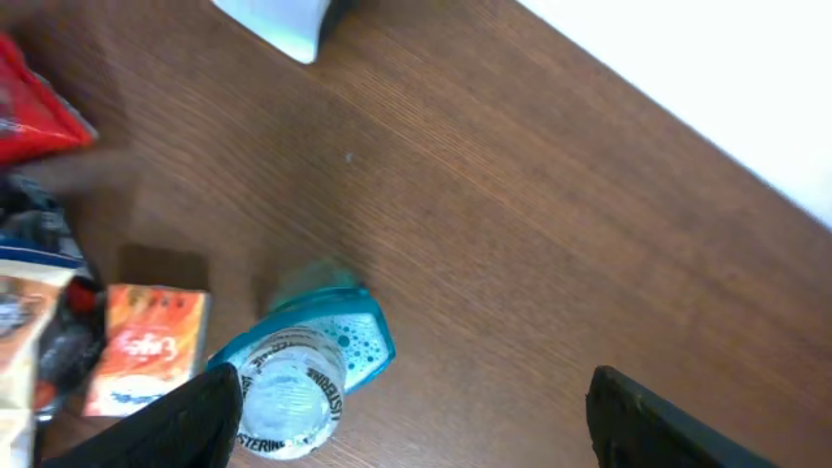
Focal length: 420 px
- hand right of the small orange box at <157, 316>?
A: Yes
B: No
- A
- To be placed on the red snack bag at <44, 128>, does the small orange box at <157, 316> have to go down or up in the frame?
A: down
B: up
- B
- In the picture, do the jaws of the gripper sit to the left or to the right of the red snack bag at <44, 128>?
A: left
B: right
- B
